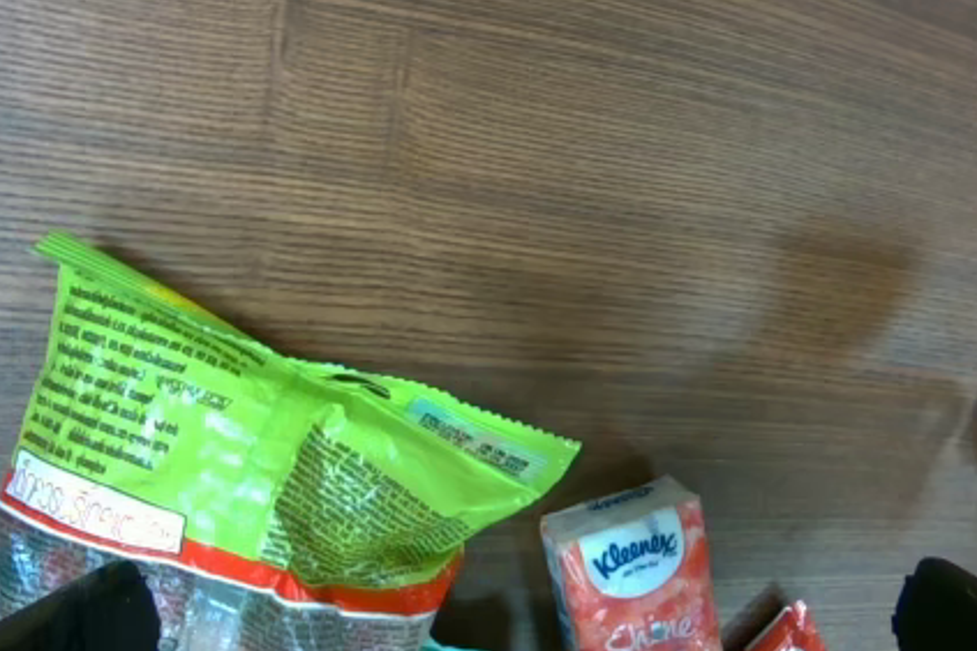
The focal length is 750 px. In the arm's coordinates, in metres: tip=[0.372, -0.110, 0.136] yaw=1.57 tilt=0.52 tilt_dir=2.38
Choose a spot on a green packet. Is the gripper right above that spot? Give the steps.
Green packet: at (276, 472)
Where the gripper would land: (373, 428)
Offset right in the picture ≈ -0.025 m
Offset up in the picture ≈ -0.008 m
Picture right, in the arm's axes = (cos(yaw), sin(yaw)) = (cos(1.57), sin(1.57)) = (0.001, 1.000)
Picture up, in the arm's axes = (-sin(yaw), cos(yaw)) = (-1.000, 0.001)
Move = offset right * picture right + offset up * picture up = -0.025 * (0.001, 1.000) + (-0.008) * (-1.000, 0.001) = (0.008, -0.025) m
Goal = tip + move = (0.372, -0.110) + (0.008, -0.025) = (0.380, -0.135) m
Distance to move = sqrt(0.008^2 + (-0.025)^2) = 0.026 m
Lined up (within 0.02 m)? 0.026 >= 0.02, so no
